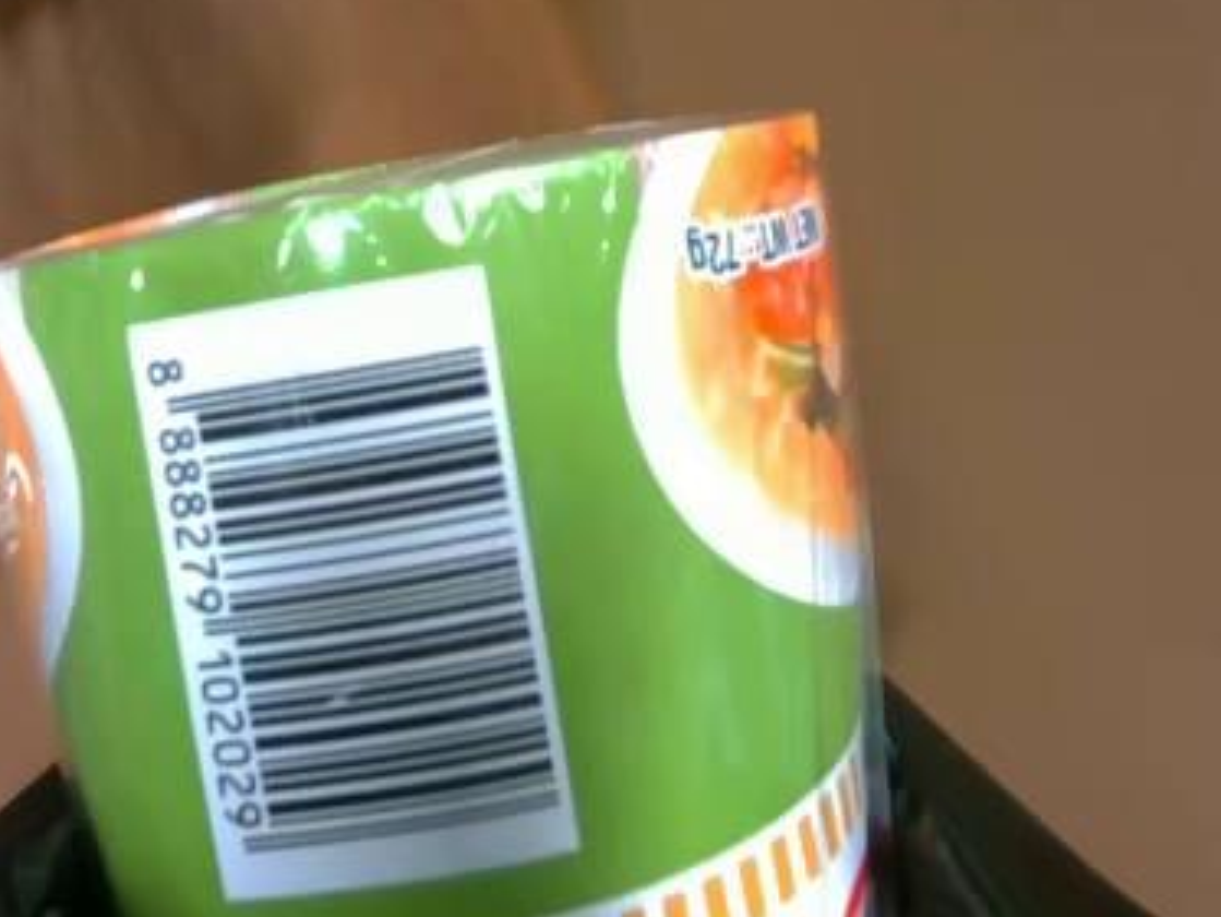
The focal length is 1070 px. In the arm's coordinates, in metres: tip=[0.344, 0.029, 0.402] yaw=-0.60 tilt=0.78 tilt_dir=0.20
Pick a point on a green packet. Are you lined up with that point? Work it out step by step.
Green packet: at (410, 417)
Where the gripper would land, going straight down: (509, 735)
Offset right in the image ~ -0.025 m
Offset up in the image ~ 0.028 m
Image right, in the arm's axes = (cos(yaw), sin(yaw)) = (cos(-0.60), sin(-0.60)) = (0.825, -0.565)
Image up, in the arm's axes = (-sin(yaw), cos(yaw)) = (0.565, 0.825)
Move = offset right * image right + offset up * image up = -0.025 * (0.825, -0.565) + 0.028 * (0.565, 0.825) = (-0.005, 0.037) m
New position = tip + move = (0.344, 0.029) + (-0.005, 0.037) = (0.339, 0.066) m
Distance to move = sqrt((-0.005)**2 + 0.037**2) = 0.037 m
Lined up (within 0.02 m)? 0.037 >= 0.02, so no
